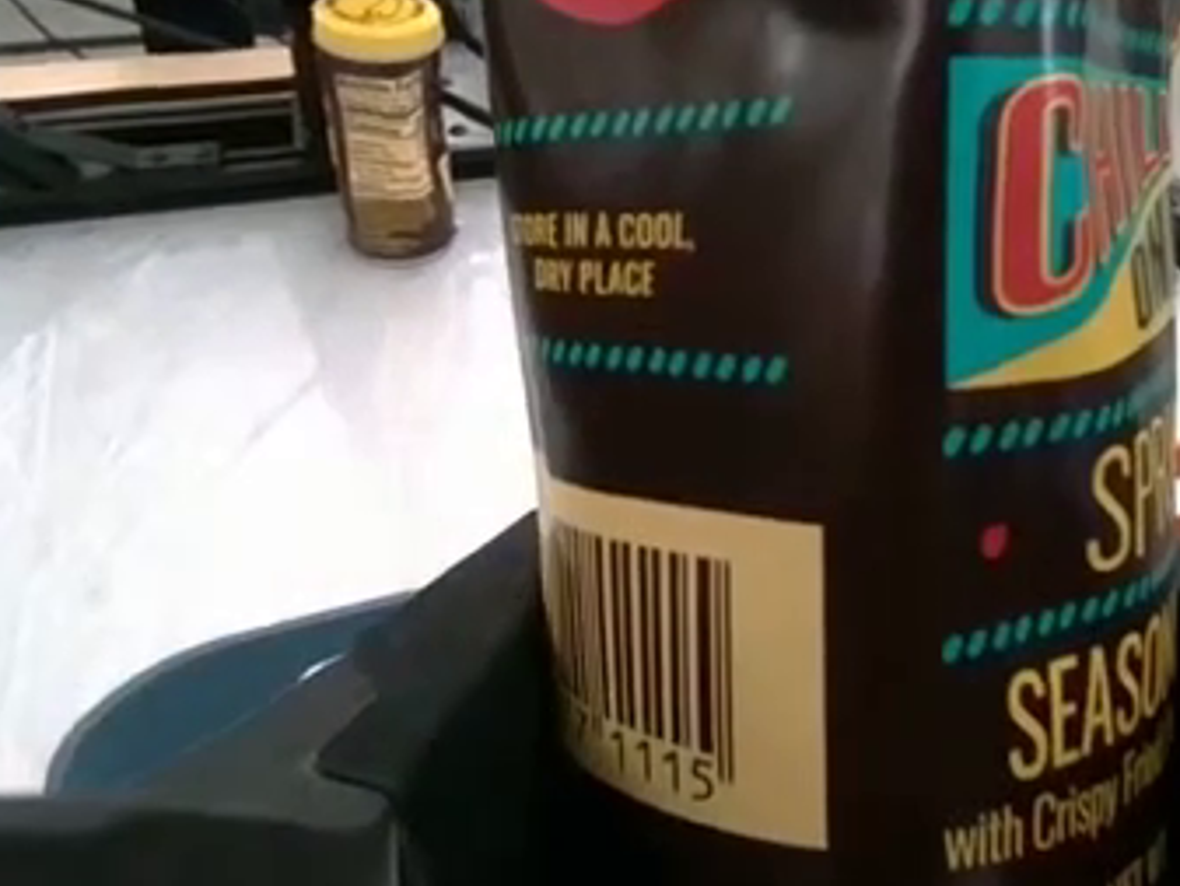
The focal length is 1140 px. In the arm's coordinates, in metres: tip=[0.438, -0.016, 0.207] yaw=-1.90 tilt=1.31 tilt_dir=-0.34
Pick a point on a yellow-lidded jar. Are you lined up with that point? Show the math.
Yellow-lidded jar: pixel (379, 26)
Going straight down, the gripper lands at: (838, 559)
Gap right in the image ≈ -0.148 m
Gap up in the image ≈ 0.371 m
Image right, in the arm's axes = (cos(yaw), sin(yaw)) = (cos(-1.90), sin(-1.90)) = (-0.323, -0.946)
Image up, in the arm's axes = (-sin(yaw), cos(yaw)) = (0.946, -0.323)
Move = gap right × image right + gap up × image up = -0.148 × (-0.323, -0.946) + 0.371 × (0.946, -0.323) = (0.399, 0.020) m
Goal = tip + move = (0.438, -0.016) + (0.399, 0.020) = (0.837, 0.004) m
Length of the move = √(0.399² + 0.020²) = 0.400 m
Lined up (within 0.02 m)? 0.400 ≥ 0.02, so no
